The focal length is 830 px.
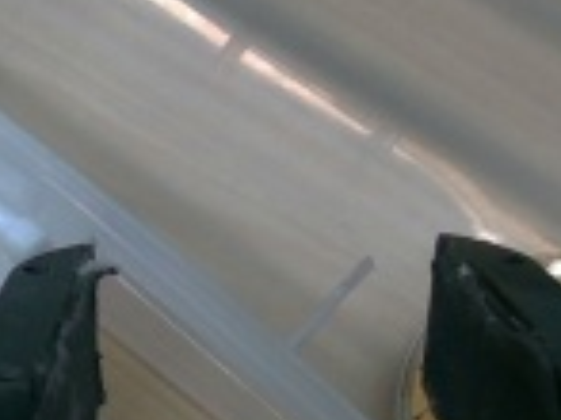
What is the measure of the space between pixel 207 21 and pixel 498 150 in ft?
0.267

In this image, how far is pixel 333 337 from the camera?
0.196 m

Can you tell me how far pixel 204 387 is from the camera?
0.621 ft

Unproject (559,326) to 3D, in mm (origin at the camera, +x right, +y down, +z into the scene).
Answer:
(27, 11, 83)

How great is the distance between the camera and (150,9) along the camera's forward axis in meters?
0.220

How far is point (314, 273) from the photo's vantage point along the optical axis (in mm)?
201

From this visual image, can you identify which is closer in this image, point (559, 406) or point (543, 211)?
point (559, 406)

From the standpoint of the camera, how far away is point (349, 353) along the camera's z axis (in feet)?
0.641

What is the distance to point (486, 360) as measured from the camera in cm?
8.8

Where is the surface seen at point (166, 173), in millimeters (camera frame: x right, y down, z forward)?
(-29, -9, 205)

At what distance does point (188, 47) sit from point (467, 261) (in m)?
0.136

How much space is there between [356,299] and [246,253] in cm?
2.9

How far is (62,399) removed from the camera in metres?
0.076

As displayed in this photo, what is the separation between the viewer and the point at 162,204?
20.3 centimetres

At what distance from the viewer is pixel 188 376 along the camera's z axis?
190 millimetres

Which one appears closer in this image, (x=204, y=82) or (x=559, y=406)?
(x=559, y=406)

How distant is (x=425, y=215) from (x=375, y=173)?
0.052ft

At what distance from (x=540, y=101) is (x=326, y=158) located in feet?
0.190

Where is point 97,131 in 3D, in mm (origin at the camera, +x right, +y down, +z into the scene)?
(-47, -20, 207)
